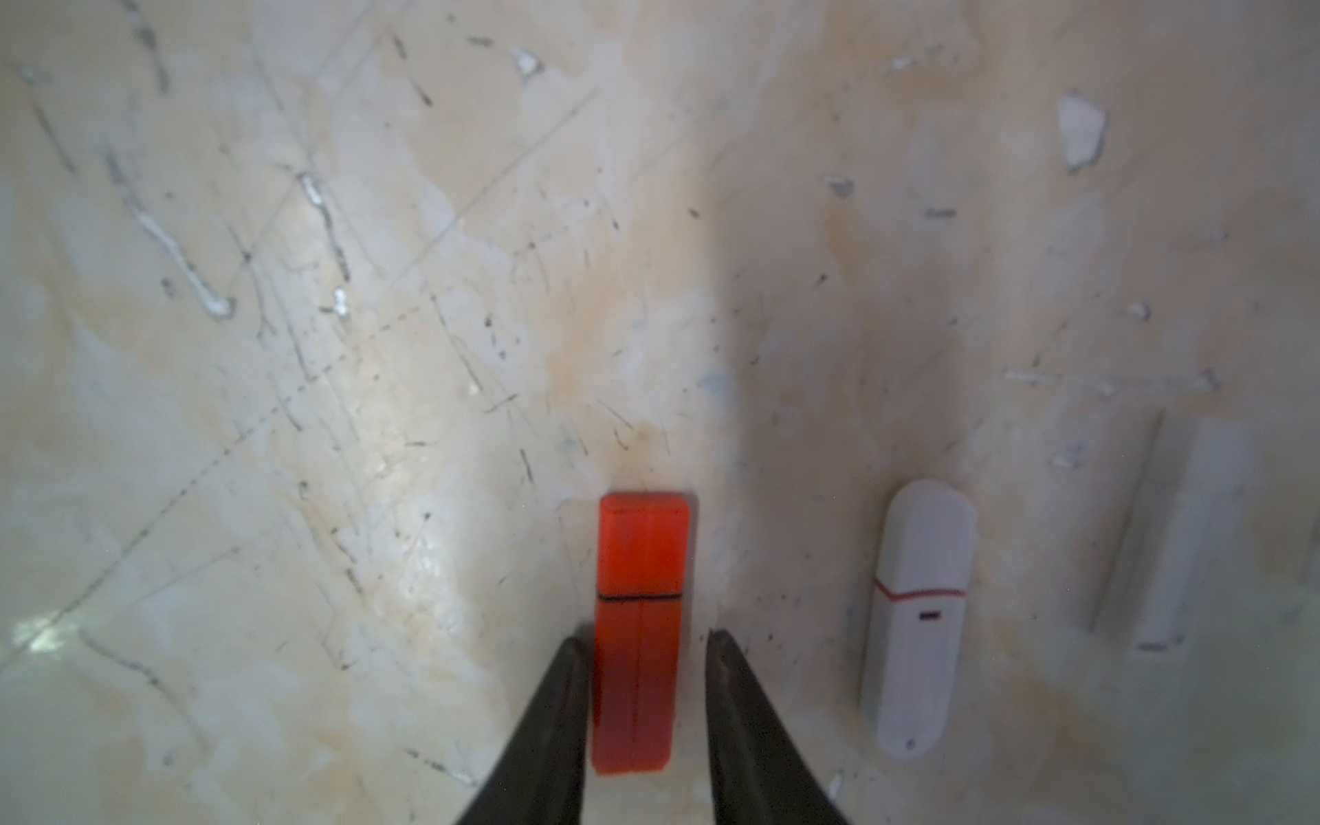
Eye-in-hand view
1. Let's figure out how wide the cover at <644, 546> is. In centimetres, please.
1.7 cm
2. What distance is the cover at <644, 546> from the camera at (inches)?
3.5 in
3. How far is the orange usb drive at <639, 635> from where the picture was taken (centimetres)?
9.1 cm
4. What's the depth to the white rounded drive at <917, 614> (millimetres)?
99 mm
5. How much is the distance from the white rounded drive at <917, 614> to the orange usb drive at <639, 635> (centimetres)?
6.0 cm
